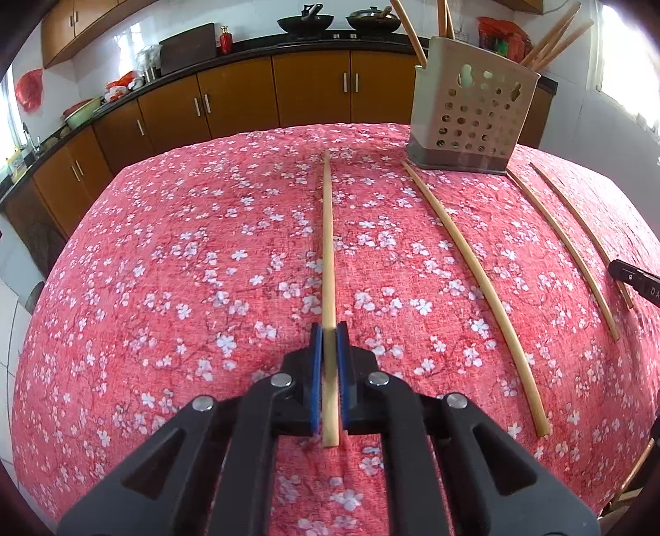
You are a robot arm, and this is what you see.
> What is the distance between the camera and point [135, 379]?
About 10.8cm
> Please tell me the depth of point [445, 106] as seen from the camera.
About 18.3cm
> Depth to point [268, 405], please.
About 6.5cm
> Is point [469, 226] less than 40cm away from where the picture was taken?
Yes
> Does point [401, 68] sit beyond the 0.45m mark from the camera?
Yes
